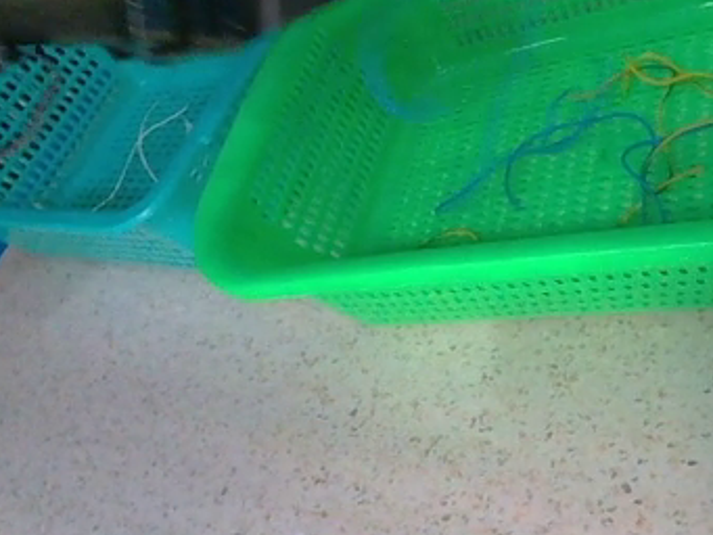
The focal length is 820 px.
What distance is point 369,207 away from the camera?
1.625ft

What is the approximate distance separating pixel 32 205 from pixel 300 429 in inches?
15.95

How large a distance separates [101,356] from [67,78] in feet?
0.963

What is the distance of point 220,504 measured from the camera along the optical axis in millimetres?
444

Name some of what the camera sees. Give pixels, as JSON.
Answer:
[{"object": "green basket", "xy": [615, 281]}]

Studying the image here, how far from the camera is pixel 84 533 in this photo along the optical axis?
1.610 ft

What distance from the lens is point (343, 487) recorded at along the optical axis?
1.328 feet

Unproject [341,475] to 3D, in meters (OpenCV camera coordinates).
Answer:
(-0.007, 0.104, 0.409)

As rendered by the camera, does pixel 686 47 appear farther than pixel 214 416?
No

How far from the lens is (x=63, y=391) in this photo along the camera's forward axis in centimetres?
58.6

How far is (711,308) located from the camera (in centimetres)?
33.5

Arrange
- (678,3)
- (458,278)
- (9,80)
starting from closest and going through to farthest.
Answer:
(458,278) → (678,3) → (9,80)

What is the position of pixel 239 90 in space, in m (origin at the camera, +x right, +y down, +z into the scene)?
(-0.064, -0.098, 0.468)

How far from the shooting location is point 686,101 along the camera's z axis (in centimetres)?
41.2

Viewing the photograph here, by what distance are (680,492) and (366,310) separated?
173 mm

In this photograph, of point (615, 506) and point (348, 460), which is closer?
point (615, 506)

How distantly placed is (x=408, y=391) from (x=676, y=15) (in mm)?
259

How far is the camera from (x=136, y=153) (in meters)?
0.714
